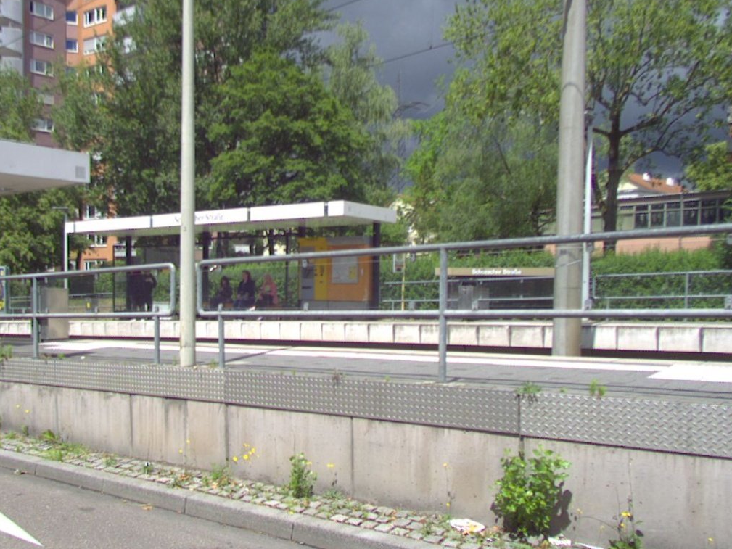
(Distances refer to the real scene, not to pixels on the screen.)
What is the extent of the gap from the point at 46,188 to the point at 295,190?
27.8 meters

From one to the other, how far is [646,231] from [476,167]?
3788 centimetres

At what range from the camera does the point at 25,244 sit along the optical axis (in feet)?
132

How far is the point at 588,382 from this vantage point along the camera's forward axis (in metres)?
4.97

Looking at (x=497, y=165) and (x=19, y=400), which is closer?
(x=19, y=400)

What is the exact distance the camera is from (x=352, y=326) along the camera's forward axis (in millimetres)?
15517

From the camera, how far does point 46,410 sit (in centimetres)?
698

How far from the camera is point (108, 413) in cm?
644

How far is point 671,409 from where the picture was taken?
13.2 feet

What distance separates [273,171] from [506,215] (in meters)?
12.0

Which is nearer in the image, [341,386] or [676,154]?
[341,386]

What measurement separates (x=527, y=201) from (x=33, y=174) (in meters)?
33.0

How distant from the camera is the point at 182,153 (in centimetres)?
604

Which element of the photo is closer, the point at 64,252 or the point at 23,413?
the point at 23,413

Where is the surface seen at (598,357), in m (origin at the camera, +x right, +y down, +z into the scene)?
(1.93, 0.69, 6.52)

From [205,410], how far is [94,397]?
4.97 feet

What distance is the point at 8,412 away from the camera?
24.2 feet

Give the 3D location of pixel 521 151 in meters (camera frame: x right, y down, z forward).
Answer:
(7.89, -6.21, 40.31)

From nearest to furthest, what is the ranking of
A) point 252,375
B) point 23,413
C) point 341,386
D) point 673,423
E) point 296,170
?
point 673,423 < point 341,386 < point 252,375 < point 23,413 < point 296,170

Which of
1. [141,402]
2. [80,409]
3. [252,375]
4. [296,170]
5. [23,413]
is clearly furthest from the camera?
[296,170]

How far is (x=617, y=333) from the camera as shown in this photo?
12.8 metres

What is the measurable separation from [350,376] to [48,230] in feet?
130

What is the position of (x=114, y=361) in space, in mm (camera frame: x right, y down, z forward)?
(-2511, 841, 6911)
